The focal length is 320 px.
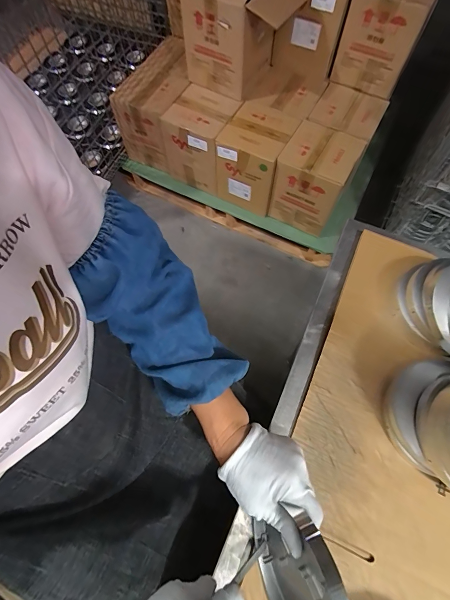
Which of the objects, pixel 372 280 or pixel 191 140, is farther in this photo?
pixel 191 140

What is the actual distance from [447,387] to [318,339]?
0.523ft

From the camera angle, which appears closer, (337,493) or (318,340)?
(337,493)

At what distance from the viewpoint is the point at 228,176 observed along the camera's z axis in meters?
1.141

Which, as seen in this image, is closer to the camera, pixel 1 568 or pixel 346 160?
pixel 1 568

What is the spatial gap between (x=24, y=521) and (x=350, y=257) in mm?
550

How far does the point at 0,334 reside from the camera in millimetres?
208

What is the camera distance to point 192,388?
34.0 cm

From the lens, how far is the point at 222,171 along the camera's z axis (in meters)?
1.142

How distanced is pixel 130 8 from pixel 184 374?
1.720m

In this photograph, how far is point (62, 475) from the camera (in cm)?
34.0

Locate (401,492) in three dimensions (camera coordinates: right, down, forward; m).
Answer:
(0.206, 0.225, 0.376)

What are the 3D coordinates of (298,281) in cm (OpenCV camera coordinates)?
(28.7, -7.4, 125.5)

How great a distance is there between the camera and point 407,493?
375 mm

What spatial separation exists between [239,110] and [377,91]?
49.5 centimetres

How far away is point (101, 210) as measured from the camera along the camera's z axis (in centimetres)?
27.6

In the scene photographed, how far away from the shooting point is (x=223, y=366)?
1.115 ft

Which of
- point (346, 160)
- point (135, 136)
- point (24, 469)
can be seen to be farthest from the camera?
point (135, 136)

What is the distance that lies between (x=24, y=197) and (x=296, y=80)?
50.11 inches

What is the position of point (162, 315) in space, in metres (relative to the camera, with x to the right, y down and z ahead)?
(-0.066, 0.017, 0.339)

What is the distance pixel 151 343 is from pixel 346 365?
26.6 centimetres

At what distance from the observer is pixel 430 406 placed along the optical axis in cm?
38.9

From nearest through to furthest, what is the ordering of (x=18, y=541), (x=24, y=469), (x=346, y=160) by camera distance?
(x=24, y=469), (x=18, y=541), (x=346, y=160)
